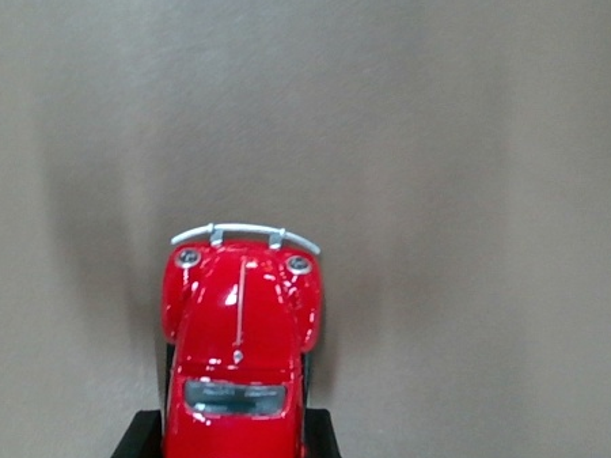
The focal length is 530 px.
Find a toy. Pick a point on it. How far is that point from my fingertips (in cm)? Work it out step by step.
Where the fingertips would meet: at (231, 438), depth ≈ 16.4 cm
Toy: at (234, 411), depth ≈ 13.6 cm
Forward = object depth - fingertip depth = 13.6 - 16.4 = -2.8 cm
Right of the fingertips ≈ 0.2 cm
Down from the fingertips ≈ -1.8 cm
Straight-line distance = √(forward² + right² + down²) = √((-2.8)² + 0.2² + (-1.8)²) = 3.3 cm
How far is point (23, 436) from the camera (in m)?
0.171
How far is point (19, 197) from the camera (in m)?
0.160
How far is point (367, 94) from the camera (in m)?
0.157
